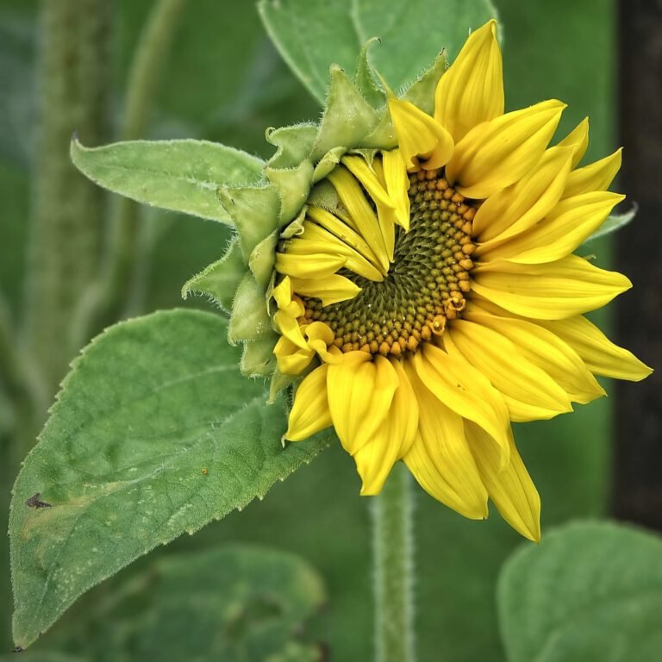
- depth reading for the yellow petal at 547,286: 45.6 cm
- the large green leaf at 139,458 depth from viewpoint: 46.9 cm
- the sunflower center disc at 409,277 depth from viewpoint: 48.9 cm
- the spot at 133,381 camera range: 48.9 cm
